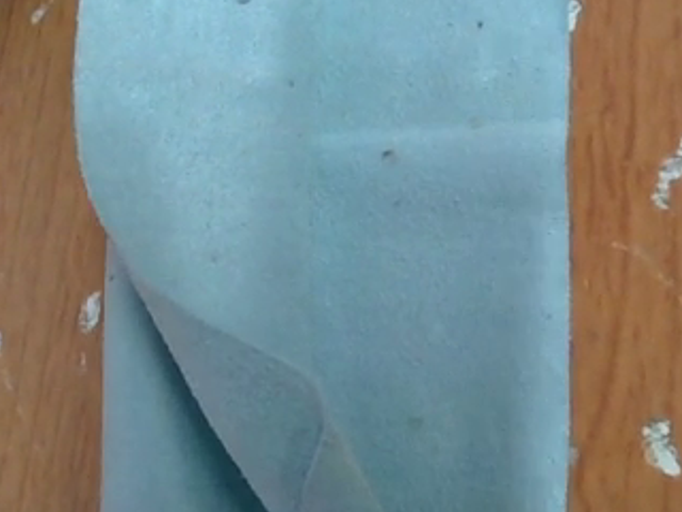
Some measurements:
I want to know how far the blue cloth at pixel <331, 135> is from the camera. 115 millimetres
I want to know how far pixel <365, 483> is from the camera. 100 millimetres
I want to know how far pixel <154, 22> is from the camera. 131 millimetres
I want to know how far pixel <54, 504> is from the camera. 121 millimetres
I want to know how far pixel <638, 470> is from the camera. 91 millimetres
I want to know how far pixel <563, 105> is from the camera. 106 millimetres
what is distance between the blue cloth at pixel <331, 135> and pixel <261, 261> 20 millimetres
